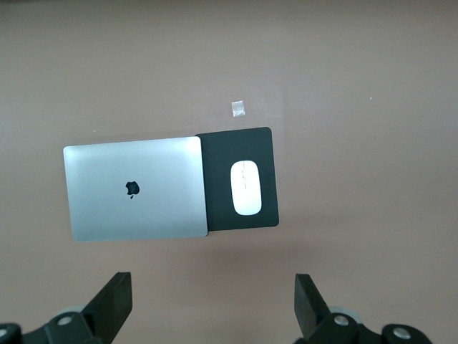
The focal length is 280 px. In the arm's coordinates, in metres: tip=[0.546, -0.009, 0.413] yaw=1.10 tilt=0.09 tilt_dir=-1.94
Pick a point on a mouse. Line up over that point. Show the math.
Mouse: pixel (245, 185)
Where the gripper would land: (245, 185)
Offset right in the picture ~ 0.001 m
Offset up in the picture ~ -0.002 m
Picture right, in the arm's axes = (cos(yaw), sin(yaw)) = (cos(1.10), sin(1.10)) = (0.454, 0.891)
Picture up, in the arm's axes = (-sin(yaw), cos(yaw)) = (-0.891, 0.454)
Move = offset right * picture right + offset up * picture up = 0.001 * (0.454, 0.891) + (-0.002) * (-0.891, 0.454) = (0.002, 0.000) m
Target = tip + move = (0.546, -0.009) + (0.002, 0.000) = (0.548, -0.009) m
Distance to move = sqrt(0.002**2 + 0.000**2) = 0.002 m
Lined up already (within 0.02 m)? 0.002 < 0.02, so yes
